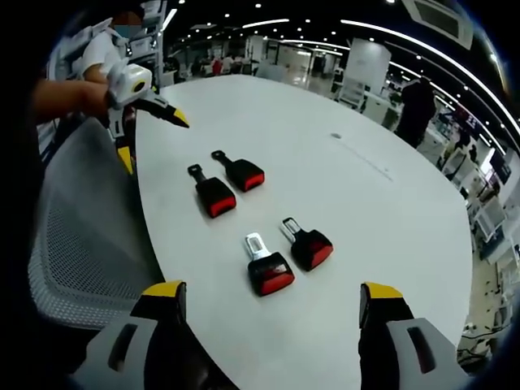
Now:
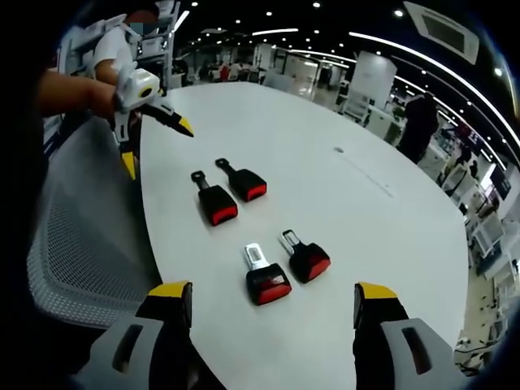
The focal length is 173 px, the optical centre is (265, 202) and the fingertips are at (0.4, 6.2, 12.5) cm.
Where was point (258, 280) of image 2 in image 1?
[260, 270]
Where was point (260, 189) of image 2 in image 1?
[258, 179]
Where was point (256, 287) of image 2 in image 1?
[258, 277]
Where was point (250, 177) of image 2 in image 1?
[247, 167]
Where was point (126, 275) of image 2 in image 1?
[127, 275]
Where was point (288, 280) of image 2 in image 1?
[290, 269]
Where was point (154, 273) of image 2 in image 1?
[156, 270]
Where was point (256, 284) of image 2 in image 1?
[258, 275]
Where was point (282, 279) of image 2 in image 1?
[284, 268]
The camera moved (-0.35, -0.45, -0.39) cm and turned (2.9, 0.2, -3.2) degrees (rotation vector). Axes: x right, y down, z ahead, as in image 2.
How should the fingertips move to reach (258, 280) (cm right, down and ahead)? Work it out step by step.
Same point in image 1: (260, 270)
Lens distortion: small
With the camera's turn undone = (260, 270) rotated by (-2.9, -0.2, 3.2) degrees = (255, 280)
Parallax in x = 255 - 258 = -3 px, too small to triangulate
Depth: about 20.5 cm
Right of the camera: about -0.8 cm
Down from the camera: about 10.0 cm
Offset = (right, down, depth) - fingertips = (-0.8, 10.0, 20.5) - (0.4, 6.2, 12.5) = (-1.2, 3.8, 8.0) cm
Would the fingertips close on that exact spot? no
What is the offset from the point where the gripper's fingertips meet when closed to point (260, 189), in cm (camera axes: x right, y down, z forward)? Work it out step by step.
Same point in image 1: (258, 179)
Lens distortion: small
With the camera's turn undone = (258, 179) rotated by (-2.9, -0.2, 3.2) degrees = (258, 187)
Parallax in x = 258 - 260 = -2 px, too small to triangulate
Depth: about 33.2 cm
Right of the camera = (x - centre x) * depth / focal length = (260 - 265) * 33.2 / 173 = -1.0 cm
Down from the camera = (y - centre y) * depth / focal length = (189 - 202) * 33.2 / 173 = -2.5 cm
Offset = (right, down, depth) - fingertips = (-1.0, -2.5, 33.2) - (0.4, 6.2, 12.5) = (-1.4, -8.7, 20.7) cm
Would the fingertips close on that exact spot? no
